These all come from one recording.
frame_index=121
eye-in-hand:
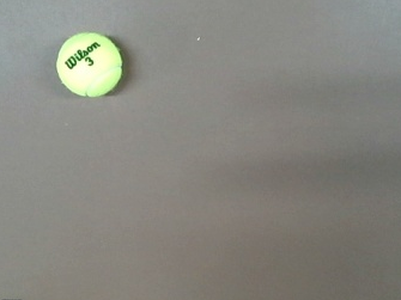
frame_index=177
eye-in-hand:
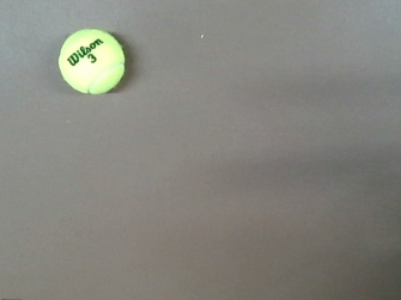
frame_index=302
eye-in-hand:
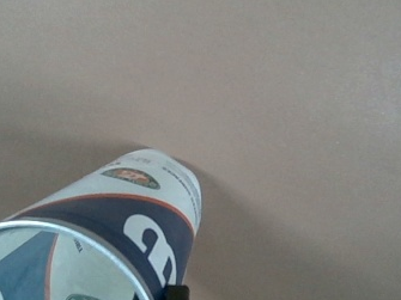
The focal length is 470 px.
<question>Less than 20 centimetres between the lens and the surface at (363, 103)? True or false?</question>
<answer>false</answer>
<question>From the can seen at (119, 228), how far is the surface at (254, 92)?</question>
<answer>approximately 20.3 centimetres</answer>
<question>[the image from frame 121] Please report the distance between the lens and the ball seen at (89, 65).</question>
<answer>approximately 47.2 centimetres</answer>
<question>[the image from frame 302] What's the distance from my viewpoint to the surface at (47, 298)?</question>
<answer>approximately 19.7 centimetres</answer>
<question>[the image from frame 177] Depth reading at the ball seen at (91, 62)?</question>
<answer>approximately 46.7 centimetres</answer>
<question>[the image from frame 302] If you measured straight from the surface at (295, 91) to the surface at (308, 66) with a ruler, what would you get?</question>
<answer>approximately 2.0 centimetres</answer>
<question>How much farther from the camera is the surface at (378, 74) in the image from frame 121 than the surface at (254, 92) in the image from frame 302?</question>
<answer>21.6 centimetres</answer>
